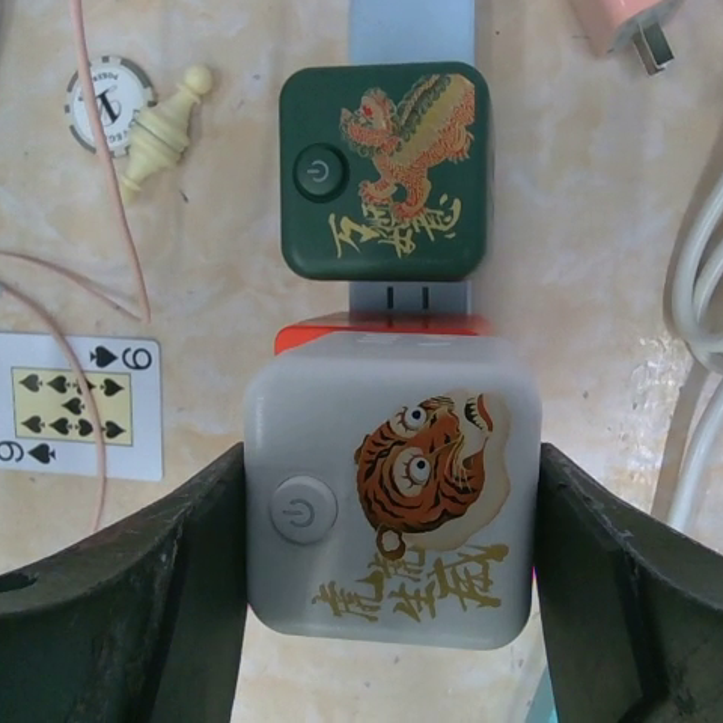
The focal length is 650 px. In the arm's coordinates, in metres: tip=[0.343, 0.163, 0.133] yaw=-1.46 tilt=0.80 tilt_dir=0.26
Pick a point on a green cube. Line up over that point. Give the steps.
Green cube: at (384, 124)
Spot straight below the gripper: (397, 455)
Offset right in the image ≈ -0.008 m
Offset up in the image ≈ 0.080 m
Image right, in the arm's axes = (cos(yaw), sin(yaw)) = (cos(-1.46), sin(-1.46)) = (0.111, -0.994)
Image up, in the arm's axes = (-sin(yaw), cos(yaw)) = (0.994, 0.111)
Move = offset right × image right + offset up × image up = -0.008 × (0.111, -0.994) + 0.080 × (0.994, 0.111) = (0.079, 0.017) m
New position = tip + move = (0.343, 0.163) + (0.079, 0.017) = (0.422, 0.180) m
Distance to move = √(0.079² + 0.017²) = 0.081 m
Already lined up (within 0.02 m)? 0.081 ≥ 0.02, so no
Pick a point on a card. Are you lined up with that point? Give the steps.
Card: at (39, 428)
Spot straight below the gripper: (397, 455)
Offset right in the image ≈ -0.185 m
Offset up in the image ≈ -0.021 m, ignoring height (the point only appears above the landing spot because of the viewpoint)
Image right, in the arm's axes = (cos(yaw), sin(yaw)) = (cos(-1.46), sin(-1.46)) = (0.111, -0.994)
Image up, in the arm's axes = (-sin(yaw), cos(yaw)) = (0.994, 0.111)
Move = offset right × image right + offset up × image up = -0.185 × (0.111, -0.994) + (-0.021) × (0.994, 0.111) = (-0.041, 0.182) m
New position = tip + move = (0.343, 0.163) + (-0.041, 0.182) = (0.302, 0.345) m
Distance to move = √((-0.041)² + 0.182²) = 0.187 m
Lined up (within 0.02 m)? 0.187 ≥ 0.02, so no
